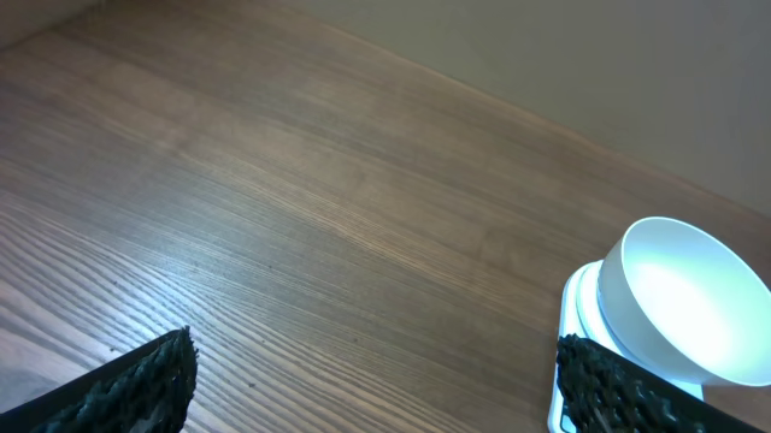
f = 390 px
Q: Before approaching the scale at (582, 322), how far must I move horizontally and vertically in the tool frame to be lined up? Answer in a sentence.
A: Shift 20.1 centimetres right and 20.0 centimetres down.
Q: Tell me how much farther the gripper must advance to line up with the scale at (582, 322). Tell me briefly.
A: About 23.9 centimetres.
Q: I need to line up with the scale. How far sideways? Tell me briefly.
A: Around 20.1 centimetres right.
